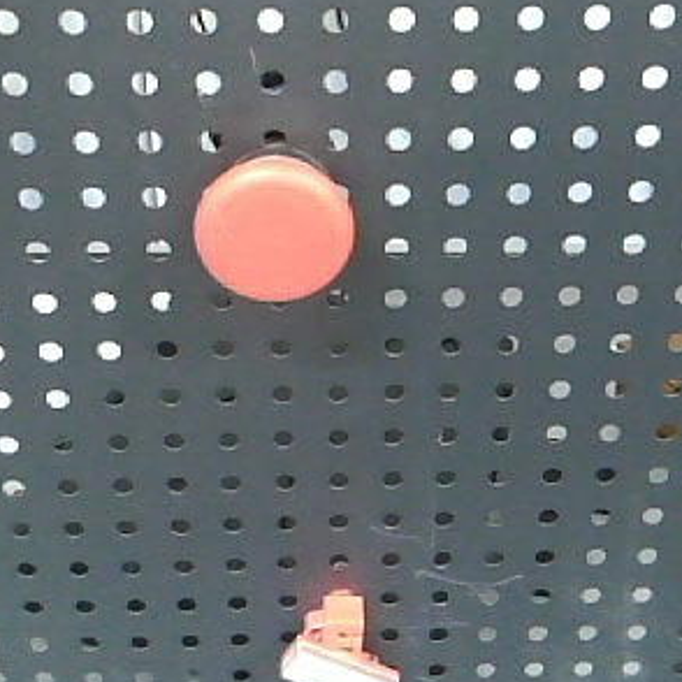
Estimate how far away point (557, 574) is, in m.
0.358
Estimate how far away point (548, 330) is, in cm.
31.4
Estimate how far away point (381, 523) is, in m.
0.345
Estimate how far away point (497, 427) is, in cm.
33.0
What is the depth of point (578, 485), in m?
0.341
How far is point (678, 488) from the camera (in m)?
0.344
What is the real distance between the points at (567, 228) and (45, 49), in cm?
14.0
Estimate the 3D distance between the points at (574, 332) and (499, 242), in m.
0.036
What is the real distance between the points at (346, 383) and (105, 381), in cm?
6.8
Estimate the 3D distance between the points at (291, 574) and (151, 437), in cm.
6.6
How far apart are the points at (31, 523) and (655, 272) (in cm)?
19.7
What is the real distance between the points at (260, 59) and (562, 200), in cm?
8.6
